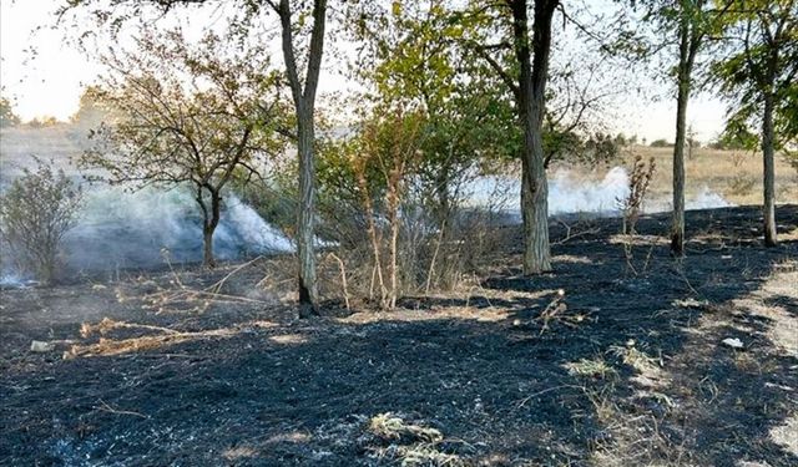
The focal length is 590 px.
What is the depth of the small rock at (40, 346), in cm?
439.1
